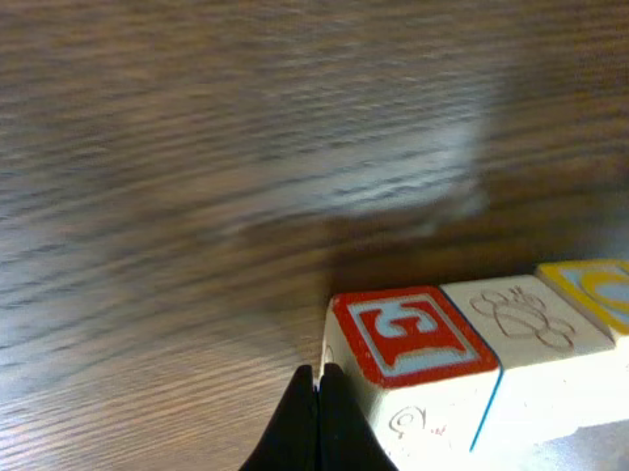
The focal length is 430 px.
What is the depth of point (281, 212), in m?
0.089
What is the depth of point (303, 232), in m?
0.093
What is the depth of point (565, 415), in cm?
10.0
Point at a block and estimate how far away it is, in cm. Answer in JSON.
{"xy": [553, 351], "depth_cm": 9.0}
